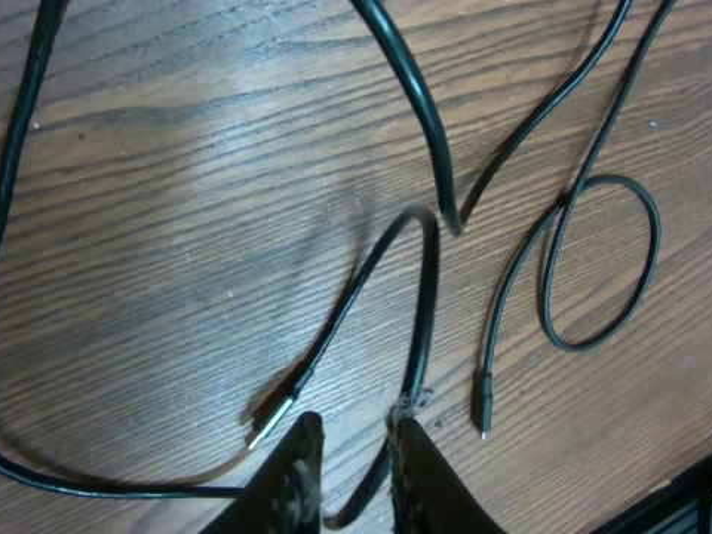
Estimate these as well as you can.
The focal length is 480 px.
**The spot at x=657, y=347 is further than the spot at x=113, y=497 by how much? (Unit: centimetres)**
10.3 cm

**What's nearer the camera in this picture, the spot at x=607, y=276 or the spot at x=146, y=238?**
The spot at x=146, y=238

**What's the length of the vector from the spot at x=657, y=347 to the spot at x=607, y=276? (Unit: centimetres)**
8.0 cm

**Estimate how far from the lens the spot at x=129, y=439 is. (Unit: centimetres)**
20.2 cm

